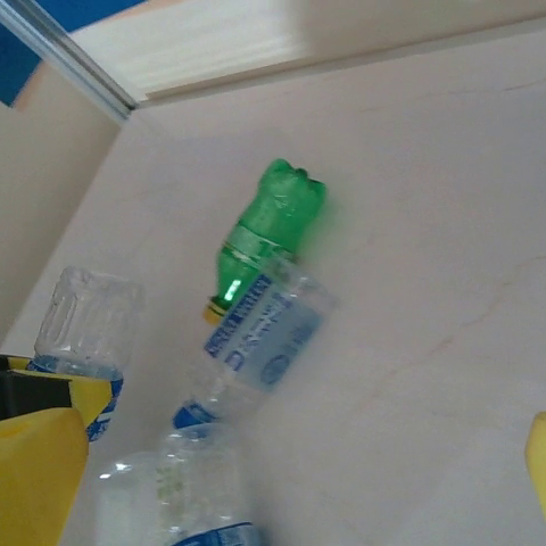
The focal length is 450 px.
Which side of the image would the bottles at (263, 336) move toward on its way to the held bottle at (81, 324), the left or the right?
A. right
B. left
B

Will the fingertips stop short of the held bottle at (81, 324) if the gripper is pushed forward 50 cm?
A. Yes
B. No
B

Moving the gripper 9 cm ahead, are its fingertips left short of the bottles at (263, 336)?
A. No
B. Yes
B

